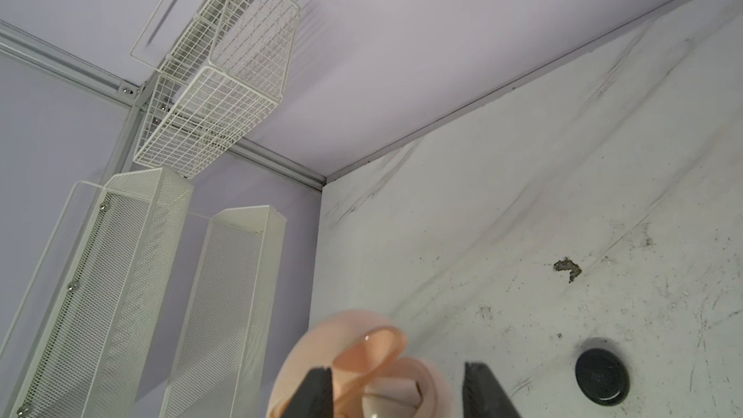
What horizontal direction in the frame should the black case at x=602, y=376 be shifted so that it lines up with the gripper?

left

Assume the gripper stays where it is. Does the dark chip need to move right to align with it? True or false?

false

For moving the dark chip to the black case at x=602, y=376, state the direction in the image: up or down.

down

